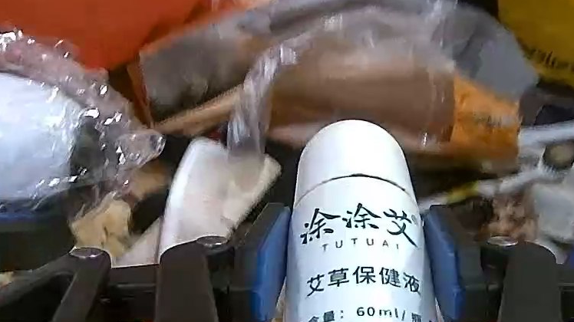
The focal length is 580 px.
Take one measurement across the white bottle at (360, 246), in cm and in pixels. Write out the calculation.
Physical size ~ 2.9 cm
Edges: (288, 248), (426, 246)
Apparent size = sqrt((426 - 288)**2 + (248 - 246)**2) = 138 px
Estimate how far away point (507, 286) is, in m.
0.08
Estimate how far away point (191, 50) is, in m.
0.28
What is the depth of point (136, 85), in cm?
27.9
